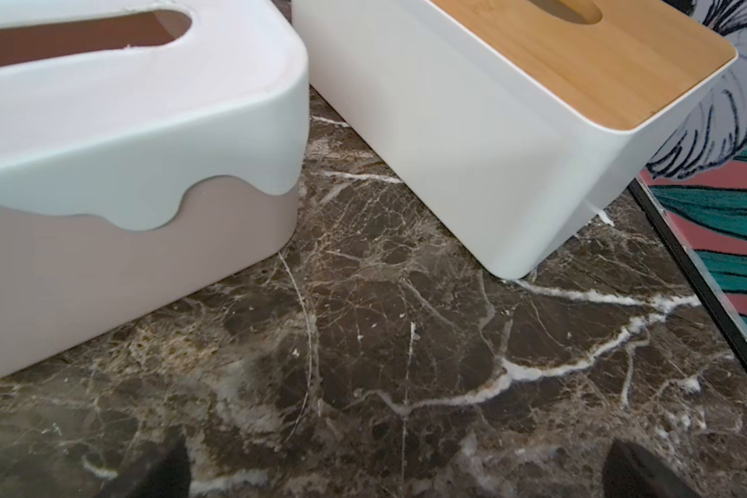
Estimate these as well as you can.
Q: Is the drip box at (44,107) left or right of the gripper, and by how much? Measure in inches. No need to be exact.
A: left 4
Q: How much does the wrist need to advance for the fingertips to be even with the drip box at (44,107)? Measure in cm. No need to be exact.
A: 5
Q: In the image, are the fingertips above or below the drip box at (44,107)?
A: below
